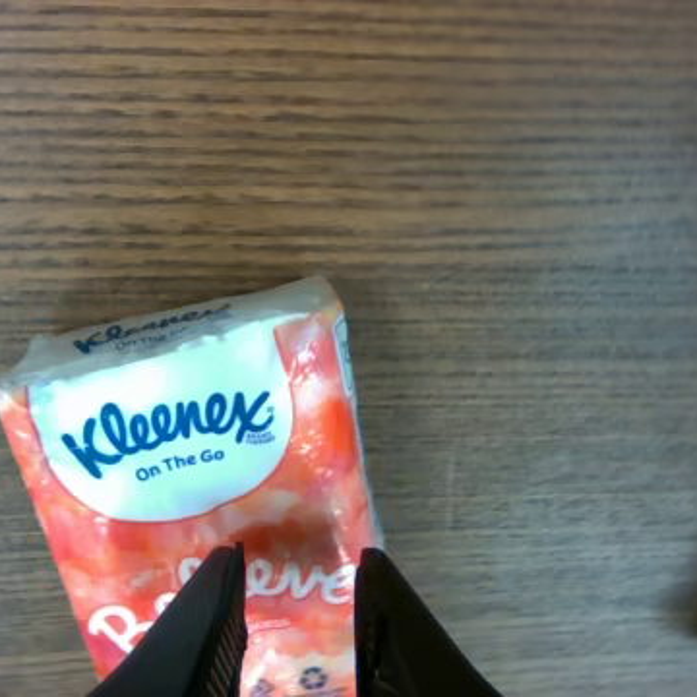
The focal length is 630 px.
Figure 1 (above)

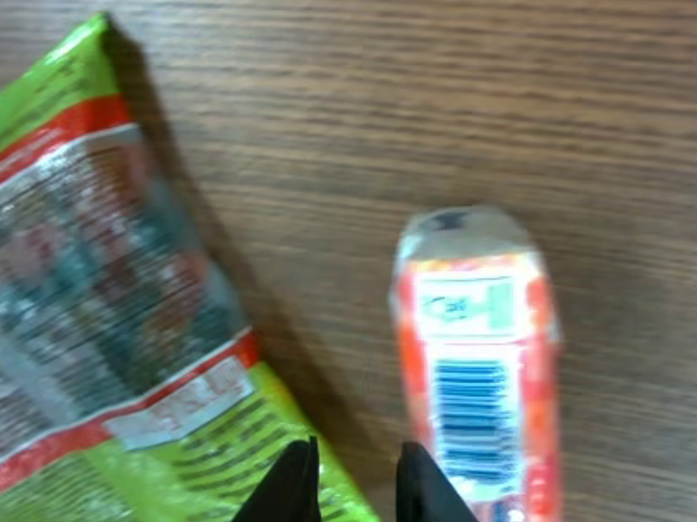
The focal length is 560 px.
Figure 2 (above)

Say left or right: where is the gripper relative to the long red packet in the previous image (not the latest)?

Right.

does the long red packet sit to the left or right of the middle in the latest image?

Right.

